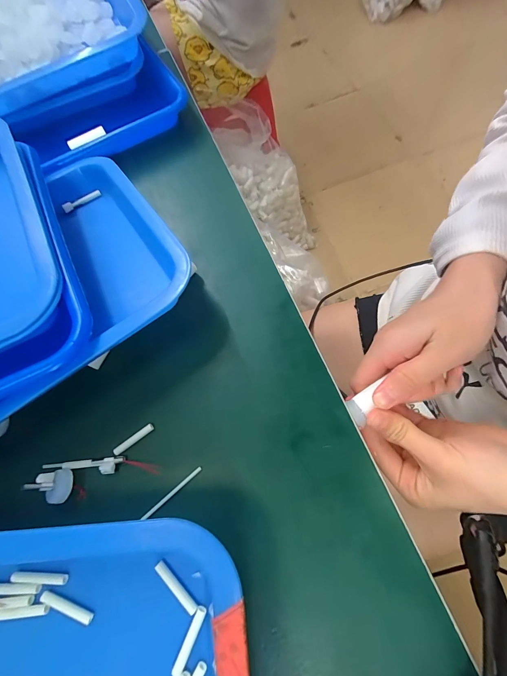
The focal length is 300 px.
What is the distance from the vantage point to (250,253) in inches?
10.66

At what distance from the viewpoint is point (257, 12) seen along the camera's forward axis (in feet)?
2.300

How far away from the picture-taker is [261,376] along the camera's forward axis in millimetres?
222

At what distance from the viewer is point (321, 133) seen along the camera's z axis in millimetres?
1514

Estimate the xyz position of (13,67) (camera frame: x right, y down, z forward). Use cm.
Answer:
(-25.3, -28.5, 31.2)

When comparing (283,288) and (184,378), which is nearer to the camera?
(184,378)

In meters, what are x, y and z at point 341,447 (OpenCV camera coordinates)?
(0.059, 0.073, 0.199)

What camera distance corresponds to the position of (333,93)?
147.1 centimetres

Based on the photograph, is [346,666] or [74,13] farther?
[74,13]

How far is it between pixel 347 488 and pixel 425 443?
59mm

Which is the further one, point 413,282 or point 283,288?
point 413,282

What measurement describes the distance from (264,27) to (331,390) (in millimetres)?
963

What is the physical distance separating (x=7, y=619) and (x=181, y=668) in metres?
0.098

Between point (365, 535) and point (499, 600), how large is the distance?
2.79 inches

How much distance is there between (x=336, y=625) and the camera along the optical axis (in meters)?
0.171

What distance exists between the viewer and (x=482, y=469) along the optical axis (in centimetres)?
17.9

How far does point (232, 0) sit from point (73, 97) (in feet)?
2.079

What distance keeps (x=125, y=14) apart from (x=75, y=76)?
0.098 metres

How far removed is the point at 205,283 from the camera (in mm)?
257

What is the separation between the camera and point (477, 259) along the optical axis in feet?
0.694

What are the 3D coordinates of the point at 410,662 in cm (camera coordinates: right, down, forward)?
(8.5, 17.5, 16.0)

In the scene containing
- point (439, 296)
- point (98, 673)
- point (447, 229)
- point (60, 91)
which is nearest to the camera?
point (98, 673)

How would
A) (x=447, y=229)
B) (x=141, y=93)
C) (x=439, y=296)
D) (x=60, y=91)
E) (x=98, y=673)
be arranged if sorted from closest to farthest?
(x=98, y=673) → (x=439, y=296) → (x=447, y=229) → (x=60, y=91) → (x=141, y=93)
